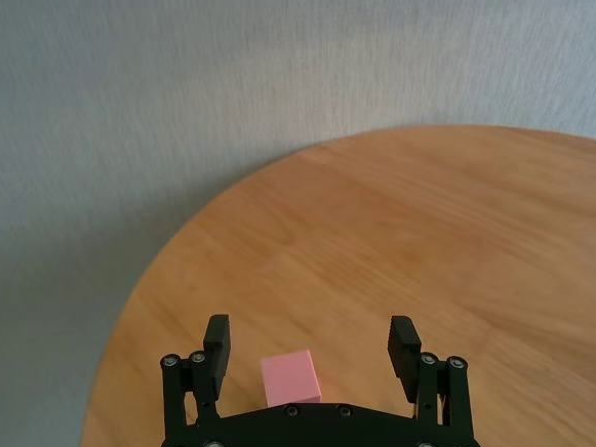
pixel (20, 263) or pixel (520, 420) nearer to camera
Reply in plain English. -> Of the two, pixel (20, 263) and pixel (520, 420), the one nearest the camera is pixel (520, 420).
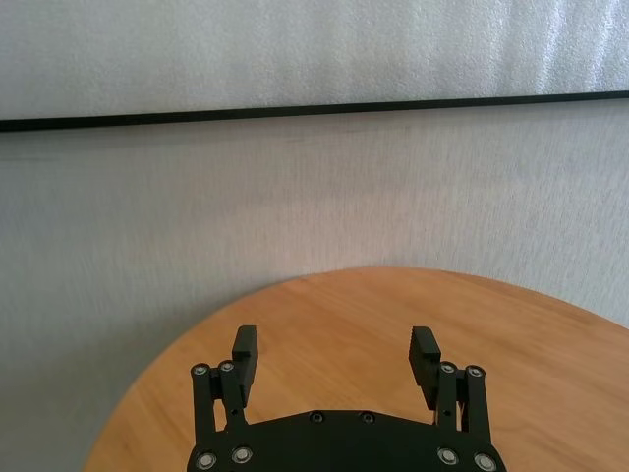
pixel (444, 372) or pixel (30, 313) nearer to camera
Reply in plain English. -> Of the two, pixel (444, 372) and pixel (30, 313), the one nearest the camera is pixel (444, 372).
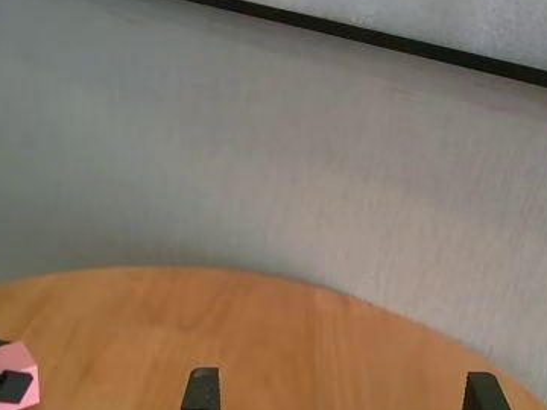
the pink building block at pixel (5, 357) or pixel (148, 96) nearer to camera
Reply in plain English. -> Of the two, the pink building block at pixel (5, 357) and pixel (148, 96), the one nearest the camera is the pink building block at pixel (5, 357).
